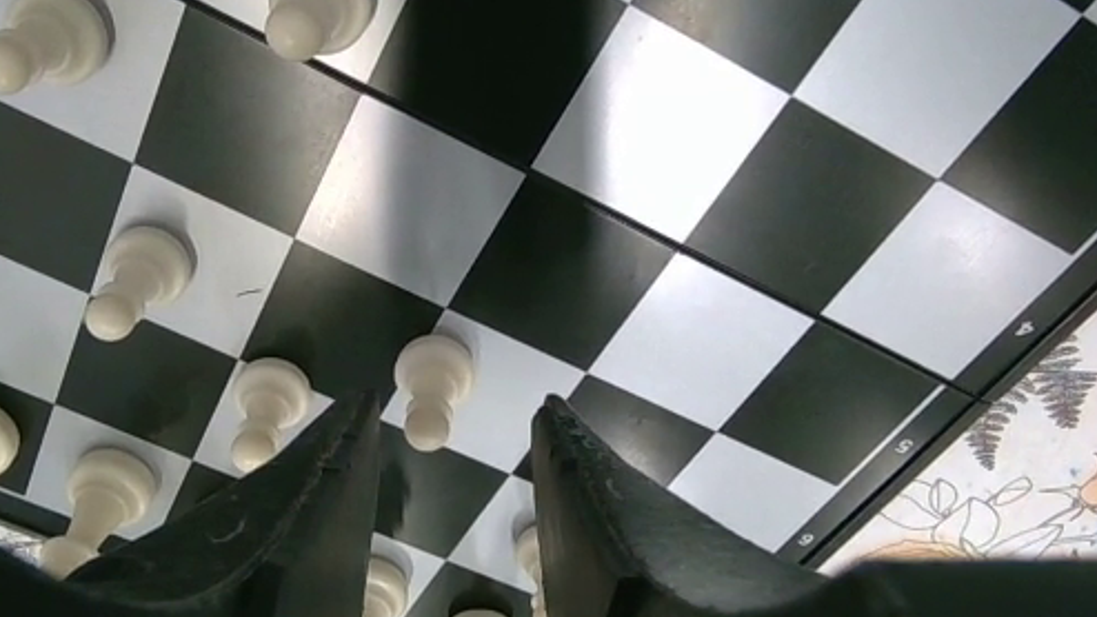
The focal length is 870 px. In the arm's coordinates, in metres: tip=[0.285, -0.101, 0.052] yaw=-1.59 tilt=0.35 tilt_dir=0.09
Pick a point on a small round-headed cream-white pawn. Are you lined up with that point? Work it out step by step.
Small round-headed cream-white pawn: pixel (145, 258)
Where the gripper would land: (456, 353)
Offset right in the picture ~ -0.056 m
Offset up in the picture ~ 0.018 m
Picture right, in the arm's axes = (cos(yaw), sin(yaw)) = (cos(-1.59), sin(-1.59)) = (-0.019, -1.000)
Picture up, in the arm's axes = (-sin(yaw), cos(yaw)) = (1.000, -0.019)
Move = offset right * picture right + offset up * picture up = -0.056 * (-0.019, -1.000) + 0.018 * (1.000, -0.019) = (0.019, 0.056) m
New position = tip + move = (0.285, -0.101) + (0.019, 0.056) = (0.304, -0.045) m
Distance to move = sqrt(0.019**2 + 0.056**2) = 0.059 m
Lined up (within 0.02 m)? 0.059 >= 0.02, so no
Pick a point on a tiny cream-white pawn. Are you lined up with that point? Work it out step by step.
Tiny cream-white pawn: pixel (52, 41)
Where the gripper would land: (456, 353)
Offset right in the picture ~ -0.062 m
Offset up in the picture ~ 0.059 m
Picture right, in the arm's axes = (cos(yaw), sin(yaw)) = (cos(-1.59), sin(-1.59)) = (-0.019, -1.000)
Picture up, in the arm's axes = (-sin(yaw), cos(yaw)) = (1.000, -0.019)
Move = offset right * picture right + offset up * picture up = -0.062 * (-0.019, -1.000) + 0.059 * (1.000, -0.019) = (0.060, 0.061) m
New position = tip + move = (0.285, -0.101) + (0.060, 0.061) = (0.345, -0.040) m
Distance to move = sqrt(0.060**2 + 0.061**2) = 0.086 m
Lined up (within 0.02 m)? 0.086 >= 0.02, so no
